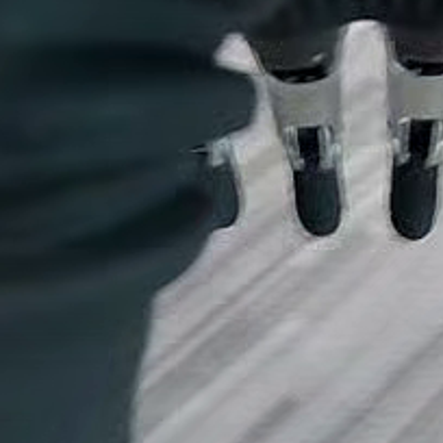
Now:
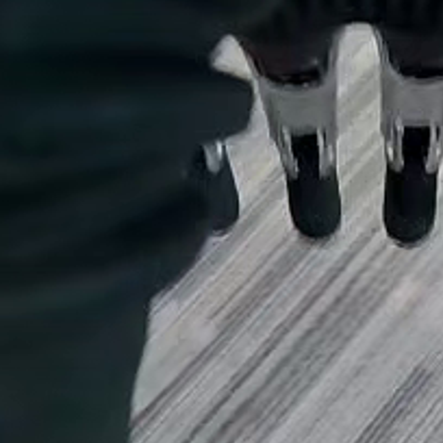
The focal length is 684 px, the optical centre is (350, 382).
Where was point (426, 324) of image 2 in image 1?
[296, 358]
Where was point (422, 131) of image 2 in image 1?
on the gripper
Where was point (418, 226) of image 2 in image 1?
on the gripper
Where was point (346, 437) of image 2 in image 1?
out of view
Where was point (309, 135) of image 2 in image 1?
on the gripper
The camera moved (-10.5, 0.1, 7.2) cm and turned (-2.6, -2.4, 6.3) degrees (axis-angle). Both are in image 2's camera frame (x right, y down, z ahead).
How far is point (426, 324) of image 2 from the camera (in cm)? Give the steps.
Same point in image 1: (296, 358)
Lens distortion: small
Without the rotation = (296, 358) rotated by (2.6, 2.4, -6.3) degrees = (321, 332)
Disparity in x = 321 − 426 = -105 px
Pixels from centre = 321 − 350 = -29 px
Depth = (focal length × move right − pixels from centre × move ahead) / disparity = (684 × (-10.5) − (-29) × 7.2) / (-105) = (-7182 − (-208.8)) / (-105) = -6973.2 / (-105) = 66.4 cm
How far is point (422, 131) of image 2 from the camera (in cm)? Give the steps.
Same point in image 1: it moves with the camera, so can't triangulate
Estimated depth ≈ 13.7 cm
